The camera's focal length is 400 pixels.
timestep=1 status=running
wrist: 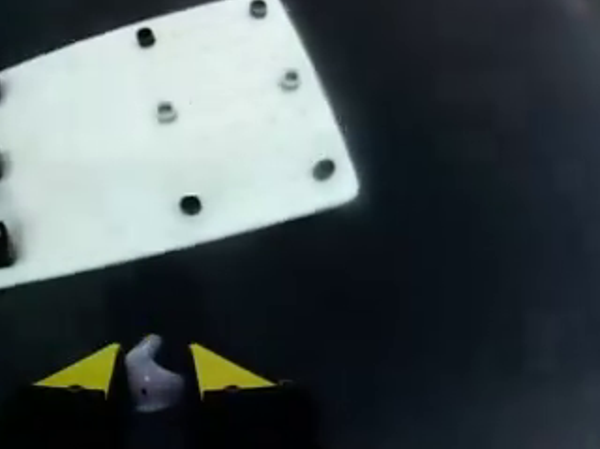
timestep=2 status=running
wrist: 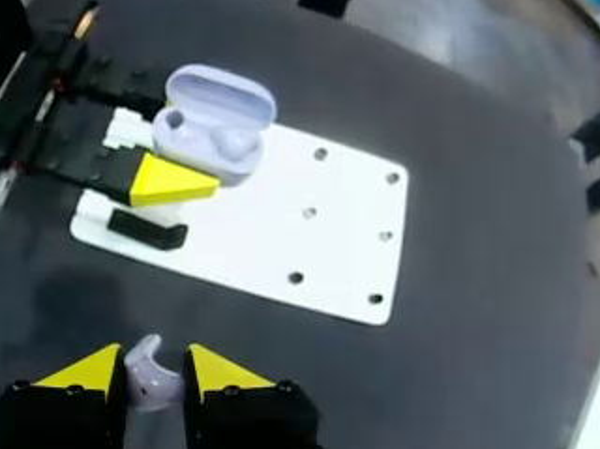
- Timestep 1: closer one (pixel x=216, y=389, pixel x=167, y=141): Pixel x=216, y=389.
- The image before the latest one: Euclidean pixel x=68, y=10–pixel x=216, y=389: 11.4 in.
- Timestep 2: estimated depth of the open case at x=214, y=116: 6.6 in.
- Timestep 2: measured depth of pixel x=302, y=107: 15.6 in.
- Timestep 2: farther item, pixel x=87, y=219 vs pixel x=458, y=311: Pixel x=458, y=311.
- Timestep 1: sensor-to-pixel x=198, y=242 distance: 8.6 in.
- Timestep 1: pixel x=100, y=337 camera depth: 8.0 in.
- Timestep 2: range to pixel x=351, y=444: 13.0 in.
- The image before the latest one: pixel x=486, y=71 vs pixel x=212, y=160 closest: Pixel x=212, y=160.
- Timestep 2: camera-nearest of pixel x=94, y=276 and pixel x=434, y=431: Pixel x=94, y=276.
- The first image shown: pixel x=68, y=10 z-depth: 9.1 in.
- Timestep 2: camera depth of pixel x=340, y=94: 16.3 in.
